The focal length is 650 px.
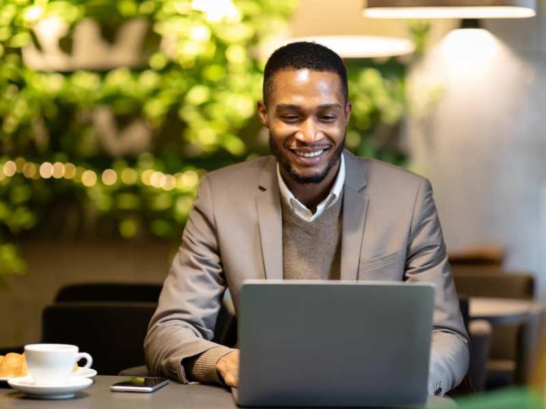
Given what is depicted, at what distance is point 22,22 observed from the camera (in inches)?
143

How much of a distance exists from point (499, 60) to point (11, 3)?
8.93 ft

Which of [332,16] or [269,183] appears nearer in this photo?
[269,183]

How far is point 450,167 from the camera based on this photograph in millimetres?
3611

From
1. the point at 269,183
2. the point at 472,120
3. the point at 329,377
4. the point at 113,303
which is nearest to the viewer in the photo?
the point at 329,377

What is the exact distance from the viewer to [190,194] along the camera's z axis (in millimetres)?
3611

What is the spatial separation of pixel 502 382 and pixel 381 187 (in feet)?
5.02

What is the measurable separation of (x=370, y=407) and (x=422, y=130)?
8.90 feet

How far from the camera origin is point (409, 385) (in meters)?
1.06

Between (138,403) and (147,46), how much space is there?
114 inches

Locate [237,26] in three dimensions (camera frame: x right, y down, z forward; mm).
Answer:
(-195, -986, 3607)

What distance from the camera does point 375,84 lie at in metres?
3.55

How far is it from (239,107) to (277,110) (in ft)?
5.96

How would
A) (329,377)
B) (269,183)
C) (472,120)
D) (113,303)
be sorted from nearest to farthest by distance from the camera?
1. (329,377)
2. (269,183)
3. (113,303)
4. (472,120)

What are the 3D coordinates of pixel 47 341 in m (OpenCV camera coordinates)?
(-0.72, 0.44, 2.09)

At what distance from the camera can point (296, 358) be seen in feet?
3.43

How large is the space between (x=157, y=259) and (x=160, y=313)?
2.10 m

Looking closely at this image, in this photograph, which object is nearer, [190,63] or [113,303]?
[113,303]

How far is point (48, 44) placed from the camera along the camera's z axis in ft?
12.2

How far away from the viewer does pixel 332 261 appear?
1.83 metres

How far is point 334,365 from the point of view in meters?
1.05

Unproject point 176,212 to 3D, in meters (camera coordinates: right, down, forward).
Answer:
(-0.54, 0.04, 3.61)

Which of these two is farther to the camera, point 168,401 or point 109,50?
point 109,50
